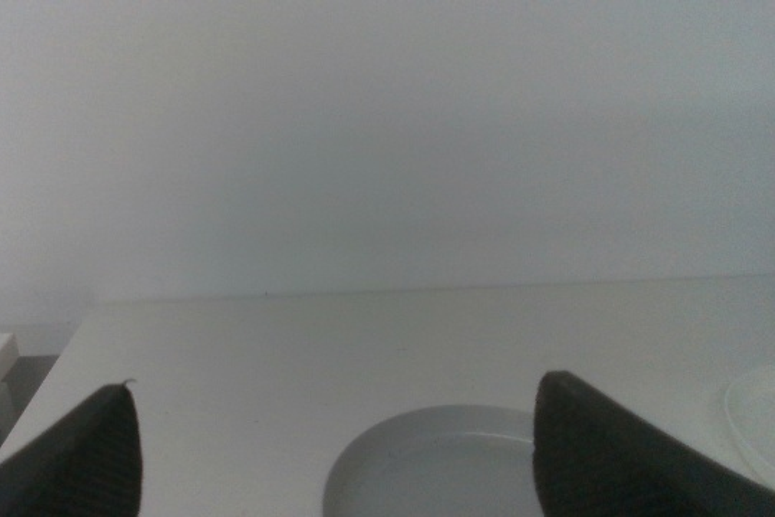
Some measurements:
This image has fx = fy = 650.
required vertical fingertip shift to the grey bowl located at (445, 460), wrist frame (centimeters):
19.6 down
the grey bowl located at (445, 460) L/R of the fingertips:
right
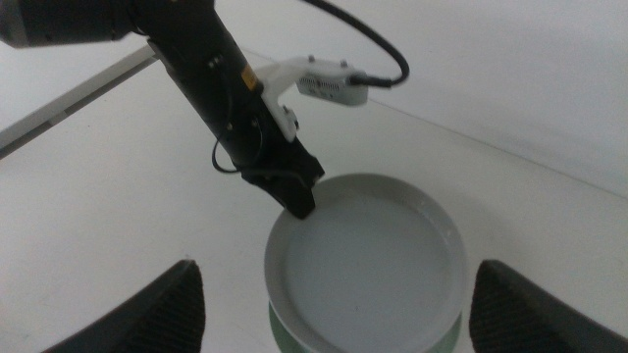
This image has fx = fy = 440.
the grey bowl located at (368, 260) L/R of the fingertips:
right
